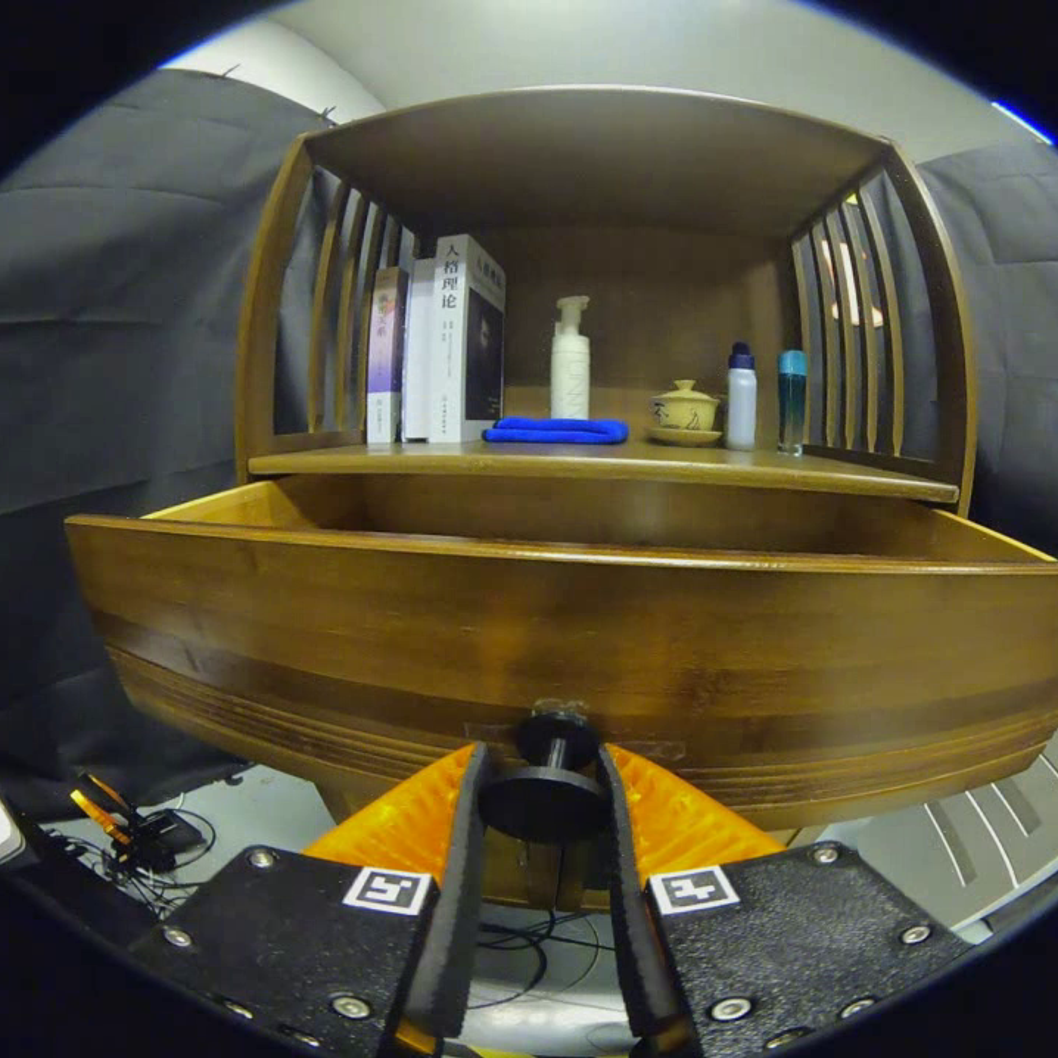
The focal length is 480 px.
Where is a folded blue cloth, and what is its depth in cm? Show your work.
Position in the image: (557, 431)
Edges: (490, 429), (628, 433)
Span in the image = sqrt((628 - 490)^2 + (433 - 429)^2) = 138 px
Real span: about 14.6 cm
Distance = focal length * real span / span in the image = 480 * 14.6 / 138 = 50.8 cm
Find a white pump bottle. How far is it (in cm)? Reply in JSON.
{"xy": [569, 361], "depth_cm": 50.6}
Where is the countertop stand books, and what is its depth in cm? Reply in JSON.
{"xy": [447, 347], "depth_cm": 44.9}
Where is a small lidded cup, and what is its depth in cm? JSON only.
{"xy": [685, 408], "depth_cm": 48.3}
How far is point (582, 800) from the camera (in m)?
0.106
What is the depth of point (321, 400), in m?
0.416
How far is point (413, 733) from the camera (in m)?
0.153
